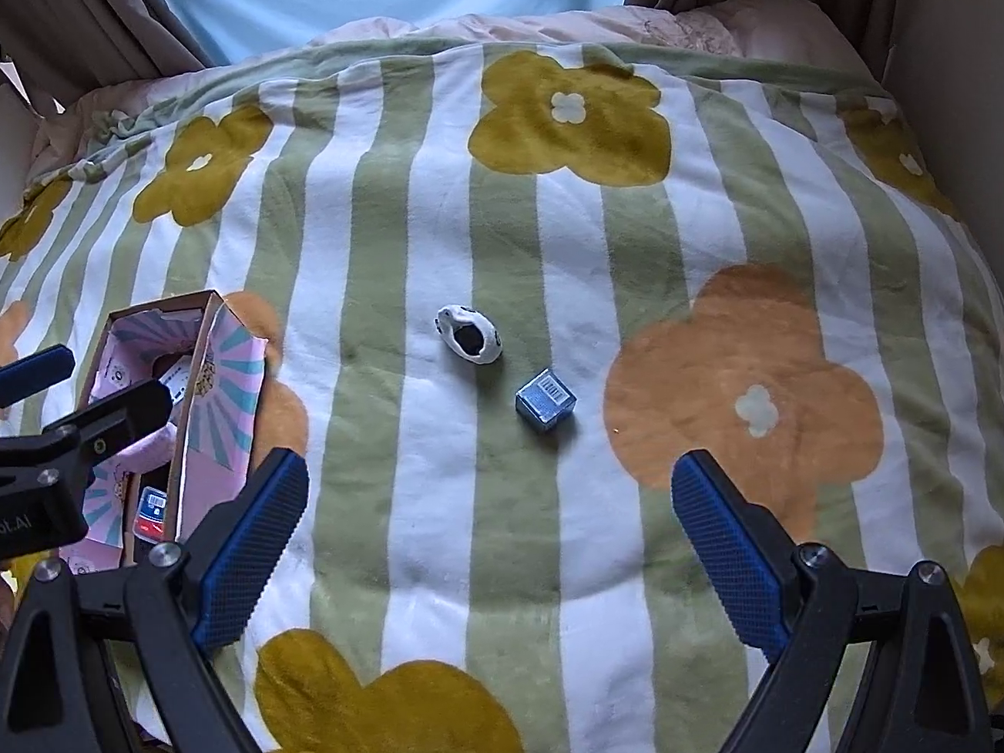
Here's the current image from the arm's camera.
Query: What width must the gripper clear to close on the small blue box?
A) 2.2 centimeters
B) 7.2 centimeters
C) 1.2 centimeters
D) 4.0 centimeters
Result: D
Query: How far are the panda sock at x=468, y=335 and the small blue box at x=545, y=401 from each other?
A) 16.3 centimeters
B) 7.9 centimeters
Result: B
